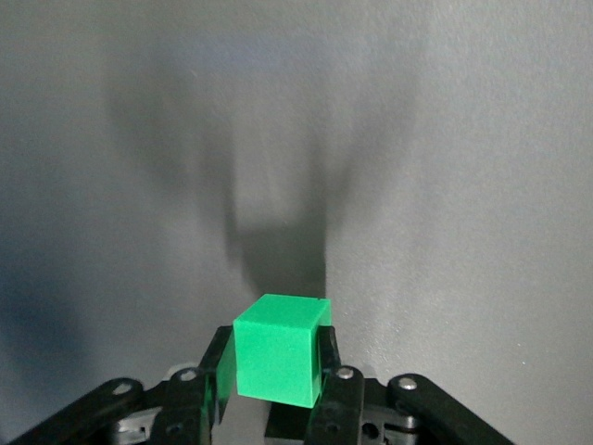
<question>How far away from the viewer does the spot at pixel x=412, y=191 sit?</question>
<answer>6.8 inches.</answer>
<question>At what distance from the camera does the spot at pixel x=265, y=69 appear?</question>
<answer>6.3 inches.</answer>
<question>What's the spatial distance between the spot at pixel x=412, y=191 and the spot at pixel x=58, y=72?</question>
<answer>7.1 inches.</answer>
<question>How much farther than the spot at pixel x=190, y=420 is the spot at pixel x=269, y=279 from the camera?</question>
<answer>4.3 inches.</answer>
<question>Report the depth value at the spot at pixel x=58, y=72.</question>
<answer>6.8 inches.</answer>
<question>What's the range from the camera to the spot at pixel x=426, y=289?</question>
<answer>7.4 inches.</answer>
